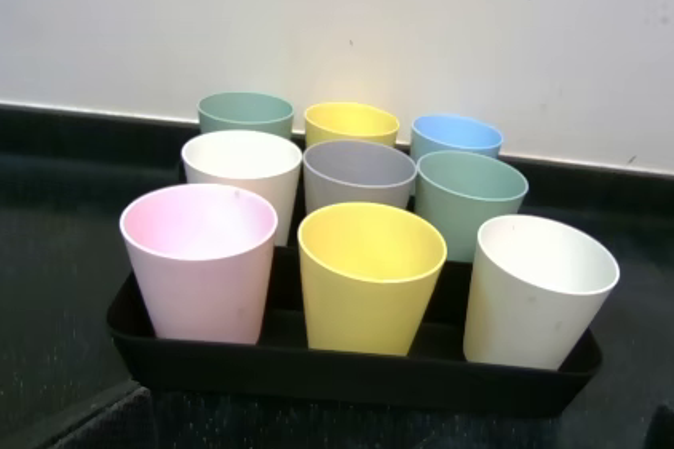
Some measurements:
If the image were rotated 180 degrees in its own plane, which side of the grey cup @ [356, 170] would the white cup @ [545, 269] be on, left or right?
Left

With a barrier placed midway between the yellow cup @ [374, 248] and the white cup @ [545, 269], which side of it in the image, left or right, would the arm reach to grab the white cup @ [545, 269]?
Right

